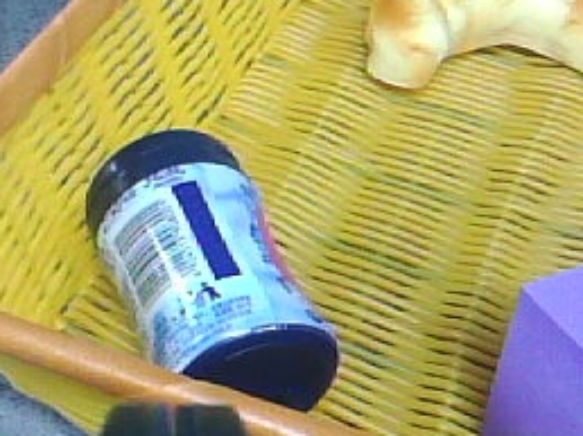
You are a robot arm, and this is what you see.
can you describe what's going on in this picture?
a yellow woven basket with an orange-brown rim holds a container with a dark lid and base and a pale blue and white label, lying on its side. there's also a purple boxy object at the right and a tan, bread-like thing at the top. dark gripper tips poke in at the bottom edge.
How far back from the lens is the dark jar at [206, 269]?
26.5 centimeters
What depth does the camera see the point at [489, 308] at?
35.2 centimeters
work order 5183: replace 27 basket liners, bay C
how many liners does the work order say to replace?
it says to replace 27 basket liners.
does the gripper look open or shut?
it looks closed
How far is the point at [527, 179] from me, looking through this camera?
40.5 centimeters
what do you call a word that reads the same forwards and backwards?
it's called a palindrome, like 'level'.
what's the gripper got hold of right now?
nothing that i can see
